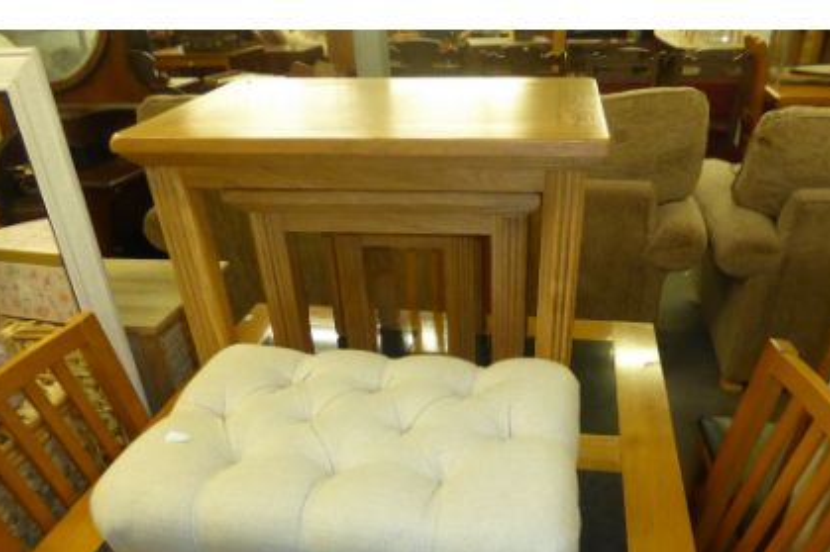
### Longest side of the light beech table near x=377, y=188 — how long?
I'd put the light beech table near x=377, y=188 at 25.0 in.

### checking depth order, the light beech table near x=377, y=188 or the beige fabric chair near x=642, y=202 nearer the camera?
Pretty sure it's the light beech table.

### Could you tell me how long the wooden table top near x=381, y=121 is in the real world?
I'd guess 25.2 in.

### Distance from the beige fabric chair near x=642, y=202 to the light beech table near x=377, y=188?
Around 45.5 in.

